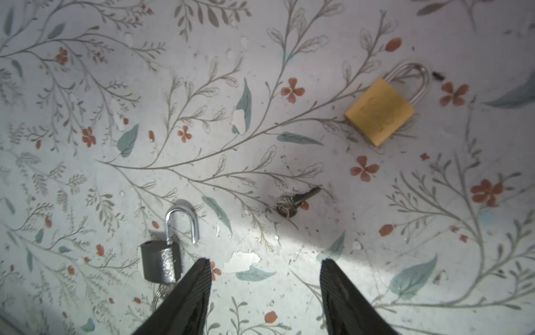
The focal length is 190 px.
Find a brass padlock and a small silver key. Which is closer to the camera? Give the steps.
Brass padlock: pixel (381, 110), depth ~ 9.7 cm
Small silver key: pixel (287, 205), depth ~ 12.7 cm
Compare the depths: 9.7 < 12.7
Closer to the camera: brass padlock
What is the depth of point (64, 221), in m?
0.199
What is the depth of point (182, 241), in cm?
15.6
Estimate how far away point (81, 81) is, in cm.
17.3
